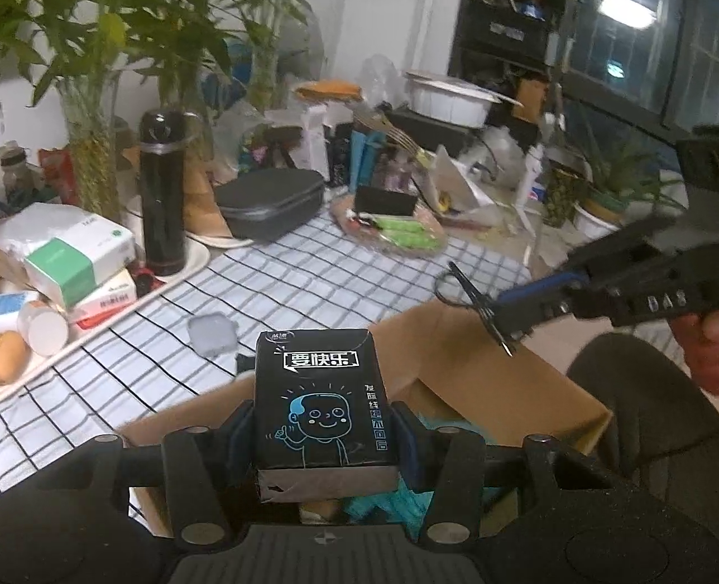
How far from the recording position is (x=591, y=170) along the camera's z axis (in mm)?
1580

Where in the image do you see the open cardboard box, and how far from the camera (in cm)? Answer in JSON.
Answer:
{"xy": [468, 346], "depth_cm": 32.2}

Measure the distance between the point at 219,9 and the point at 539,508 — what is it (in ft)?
3.08

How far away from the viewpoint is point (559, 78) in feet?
3.86

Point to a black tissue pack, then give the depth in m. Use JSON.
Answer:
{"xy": [322, 396], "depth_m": 0.144}

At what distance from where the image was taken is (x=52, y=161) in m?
0.72

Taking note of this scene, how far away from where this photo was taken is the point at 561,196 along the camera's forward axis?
4.897ft

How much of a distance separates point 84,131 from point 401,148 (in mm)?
618

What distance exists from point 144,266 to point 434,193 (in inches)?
23.40

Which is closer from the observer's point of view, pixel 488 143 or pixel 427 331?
pixel 427 331

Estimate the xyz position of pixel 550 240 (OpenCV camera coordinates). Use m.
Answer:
(0.706, -0.197, 1.412)

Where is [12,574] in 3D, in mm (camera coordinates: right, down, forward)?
(-47, 39, 31)

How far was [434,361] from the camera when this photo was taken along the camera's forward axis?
34.8 cm

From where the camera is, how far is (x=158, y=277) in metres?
0.56

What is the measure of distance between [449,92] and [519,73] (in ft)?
2.12

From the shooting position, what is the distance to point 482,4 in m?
1.15

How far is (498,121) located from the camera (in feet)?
4.34

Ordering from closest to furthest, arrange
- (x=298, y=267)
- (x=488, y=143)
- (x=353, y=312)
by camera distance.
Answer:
(x=353, y=312) < (x=298, y=267) < (x=488, y=143)

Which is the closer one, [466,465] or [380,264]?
[466,465]
